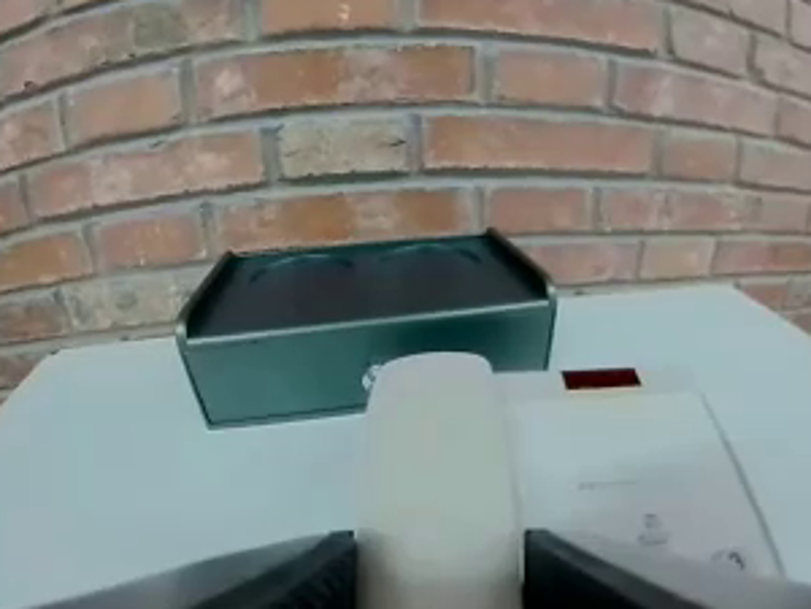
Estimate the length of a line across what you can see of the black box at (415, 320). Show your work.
Physical span ≈ 24.3 cm
Endpoints: (180, 344), (556, 306)
Apparent span = √((556 - 180)² + (344 - 306)²) = 378 px
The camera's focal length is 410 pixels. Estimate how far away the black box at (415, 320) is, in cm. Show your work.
Distance = focal length · physical span / apparent span = 410 · 24.3 / 378 = 26.4 cm
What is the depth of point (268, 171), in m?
0.321
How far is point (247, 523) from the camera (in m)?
0.205
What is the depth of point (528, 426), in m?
0.168
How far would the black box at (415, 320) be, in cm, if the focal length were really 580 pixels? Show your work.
Distance = focal length · physical span / apparent span = 580 · 24.3 / 378 = 37.3 cm
